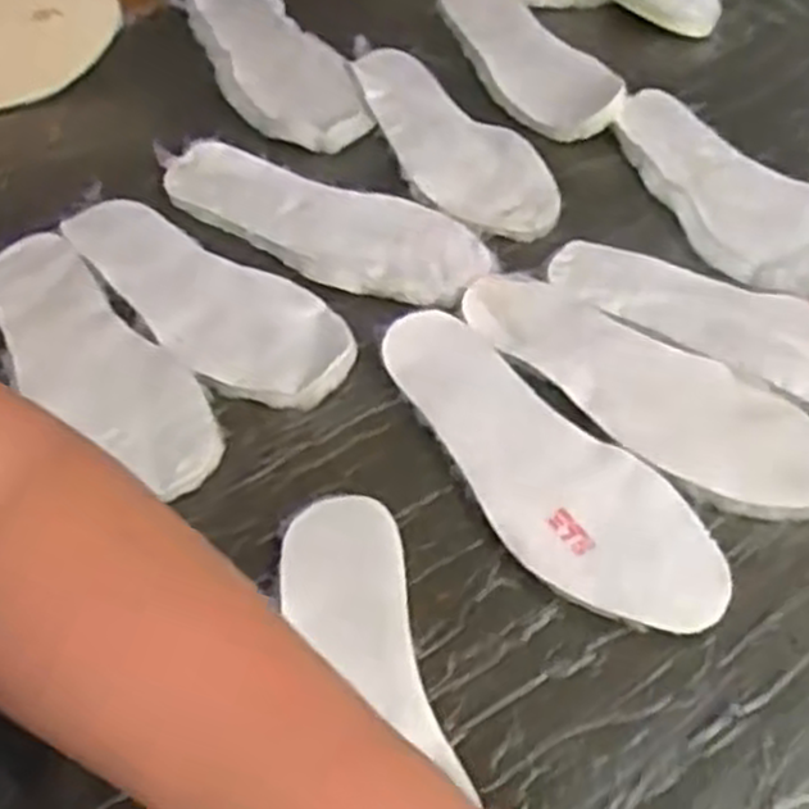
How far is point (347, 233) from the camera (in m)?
0.722
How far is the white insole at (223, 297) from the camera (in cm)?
68.5
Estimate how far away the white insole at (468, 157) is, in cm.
80.3
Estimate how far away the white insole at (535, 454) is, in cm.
58.0
